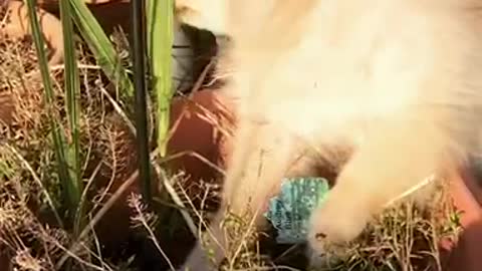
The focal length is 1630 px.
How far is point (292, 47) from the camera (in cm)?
143.1
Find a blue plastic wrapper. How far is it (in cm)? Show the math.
Position in the image: (295, 208)
Opposite edges: (276, 241), (312, 178)
Apparent span = √((312 - 276)² + (241 - 178)²) = 73 px
Real span ≈ 6.5 cm
Distance = focal length · real span / apparent span = 1630 · 6.5 / 73 = 145.1 cm
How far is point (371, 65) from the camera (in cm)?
139.6
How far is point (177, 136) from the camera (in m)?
1.452
